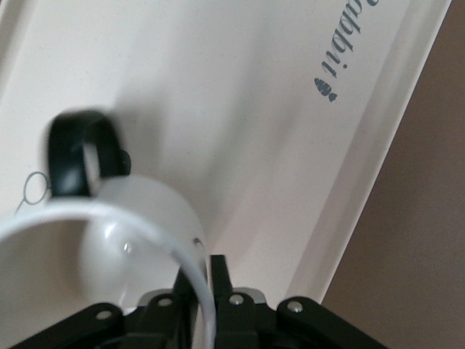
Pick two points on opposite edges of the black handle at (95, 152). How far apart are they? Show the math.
Real size ≈ 3.7 cm
Edges: (48, 154), (126, 152)
Apparent size = sqrt((126 - 48)^2 + (154 - 152)^2) = 78 px
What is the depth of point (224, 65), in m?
0.197
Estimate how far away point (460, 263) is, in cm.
22.3
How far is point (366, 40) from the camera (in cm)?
20.5
